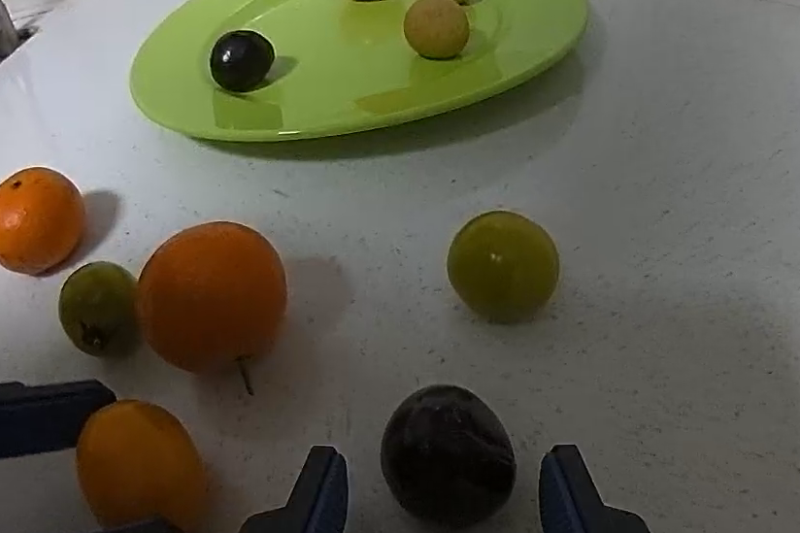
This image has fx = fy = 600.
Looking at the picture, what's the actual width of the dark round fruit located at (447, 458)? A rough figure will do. Maybe 27 mm.
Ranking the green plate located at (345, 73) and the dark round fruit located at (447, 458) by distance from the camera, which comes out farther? The green plate, I'd say.
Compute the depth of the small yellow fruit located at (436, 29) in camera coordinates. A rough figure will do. The camera is 228 mm from the small yellow fruit located at (436, 29).
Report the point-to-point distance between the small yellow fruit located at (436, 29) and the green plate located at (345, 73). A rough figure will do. About 45 mm apart.
